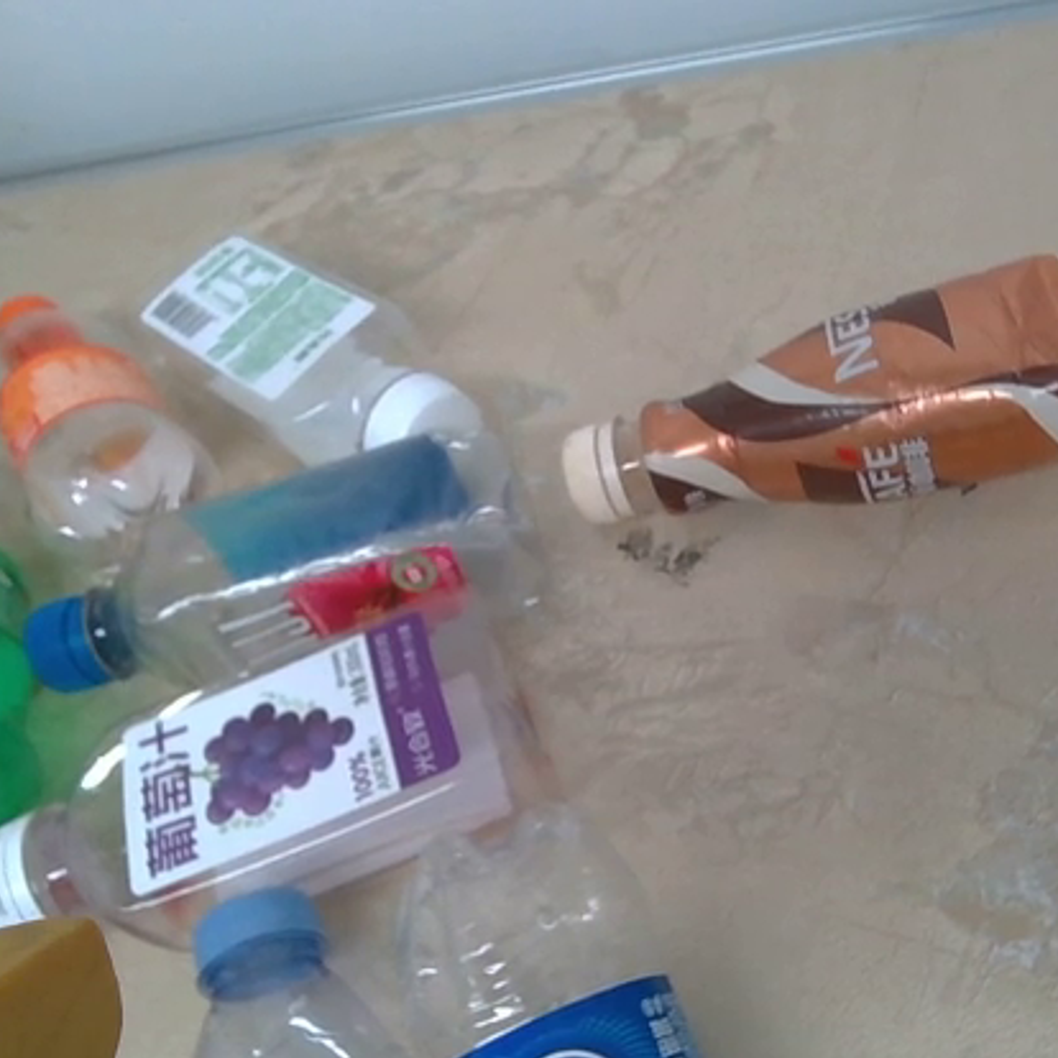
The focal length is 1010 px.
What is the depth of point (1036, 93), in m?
0.411
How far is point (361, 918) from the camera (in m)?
0.286
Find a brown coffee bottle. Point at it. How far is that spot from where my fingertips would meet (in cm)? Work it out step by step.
Where the fingertips would meet: pixel (617, 970), depth ≈ 9.4 cm
Brown coffee bottle: pixel (872, 422), depth ≈ 28.0 cm
Ahead = object depth - fingertip depth = 28.0 - 9.4 = 18.6 cm
Right of the fingertips ≈ 7.2 cm
Down from the fingertips ≈ -8.5 cm
Total distance = √(ahead² + right² + down²) = √(18.6² + 7.2² + (-8.5)²) = 21.7 cm
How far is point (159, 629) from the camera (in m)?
0.300
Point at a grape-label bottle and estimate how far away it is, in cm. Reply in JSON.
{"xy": [272, 770], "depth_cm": 27.1}
